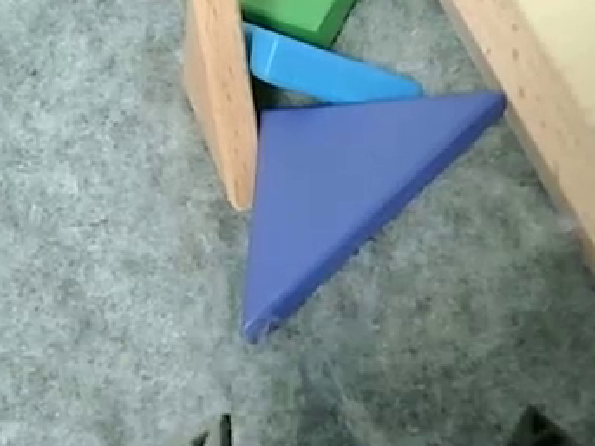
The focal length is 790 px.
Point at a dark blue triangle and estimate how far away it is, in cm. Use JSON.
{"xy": [342, 165], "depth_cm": 13.9}
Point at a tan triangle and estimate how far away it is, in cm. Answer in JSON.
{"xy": [215, 65], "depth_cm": 14.2}
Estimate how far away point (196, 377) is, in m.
0.143
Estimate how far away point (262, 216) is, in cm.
13.9
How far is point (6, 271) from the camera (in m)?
0.158
